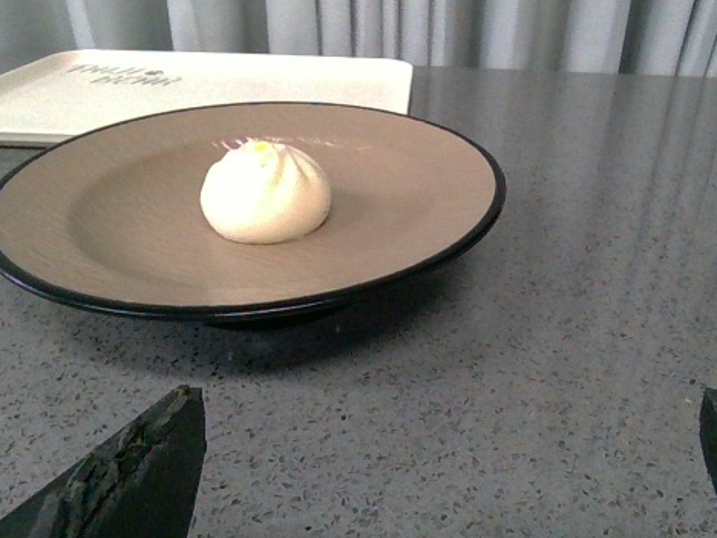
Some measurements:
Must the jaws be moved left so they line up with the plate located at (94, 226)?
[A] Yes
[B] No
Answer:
[A] Yes
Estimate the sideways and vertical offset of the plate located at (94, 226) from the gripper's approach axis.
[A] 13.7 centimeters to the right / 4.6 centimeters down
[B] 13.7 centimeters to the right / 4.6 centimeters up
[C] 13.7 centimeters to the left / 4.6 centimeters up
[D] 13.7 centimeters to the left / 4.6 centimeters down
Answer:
[D] 13.7 centimeters to the left / 4.6 centimeters down
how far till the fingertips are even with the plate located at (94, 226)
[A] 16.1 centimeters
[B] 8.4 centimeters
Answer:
[A] 16.1 centimeters
